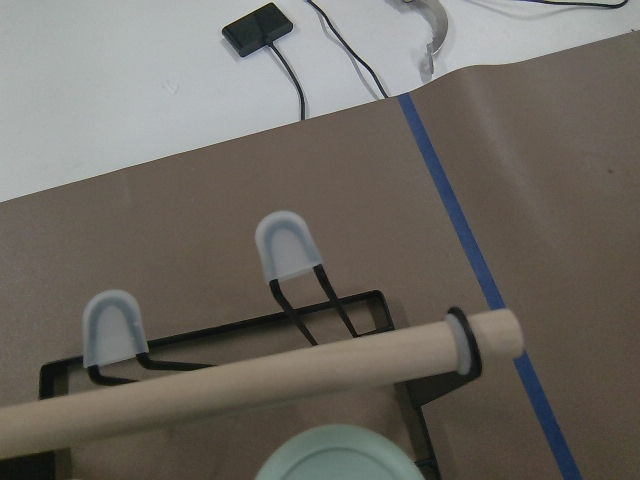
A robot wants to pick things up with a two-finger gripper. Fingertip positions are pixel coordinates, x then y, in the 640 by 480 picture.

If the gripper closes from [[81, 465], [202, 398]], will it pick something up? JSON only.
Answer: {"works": false, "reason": "slips"}

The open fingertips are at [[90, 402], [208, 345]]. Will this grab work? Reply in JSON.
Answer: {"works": true}

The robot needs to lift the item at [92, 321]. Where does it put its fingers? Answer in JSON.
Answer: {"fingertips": [[105, 418], [174, 289]]}

